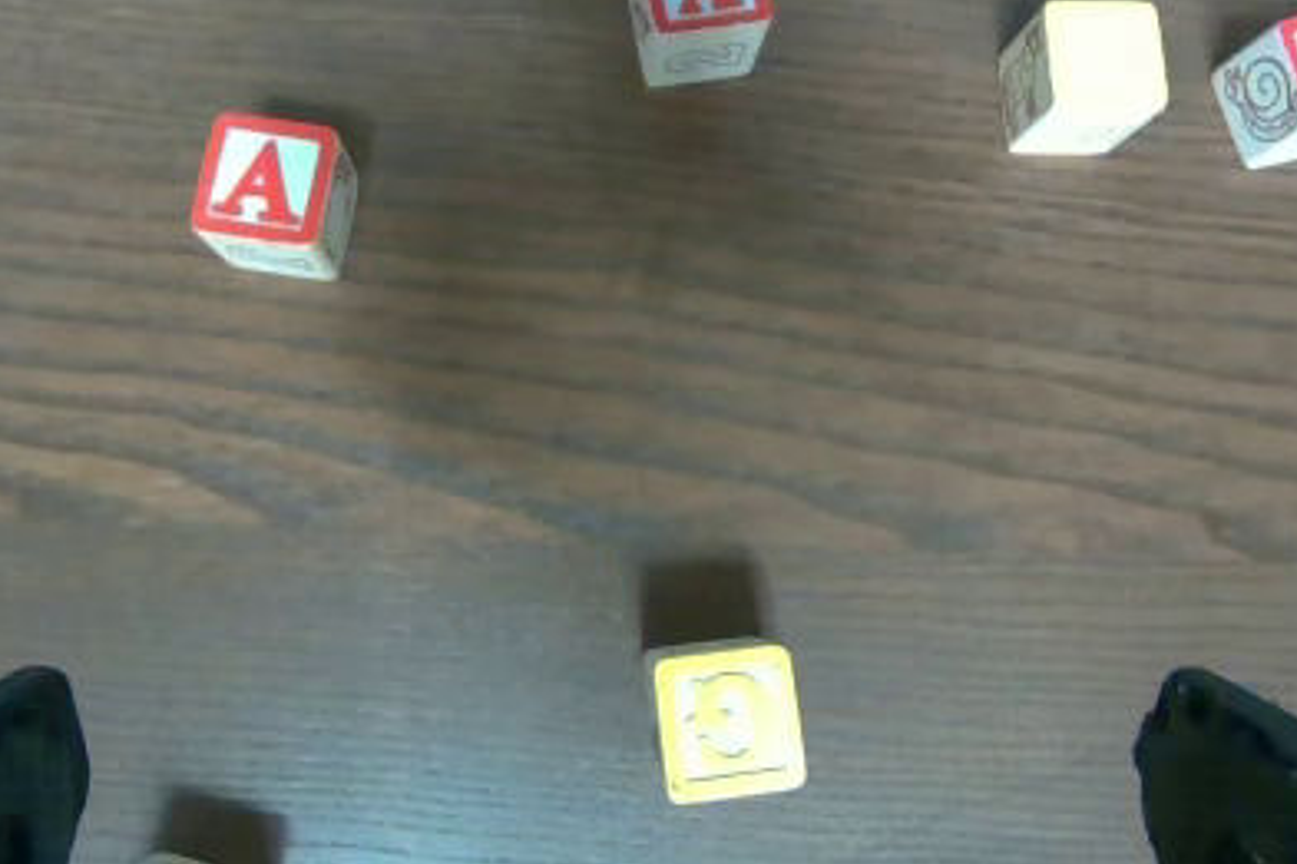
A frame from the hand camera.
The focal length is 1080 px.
**The yellow-faced cube seen at (716, 683): how wide?**
3 centimeters

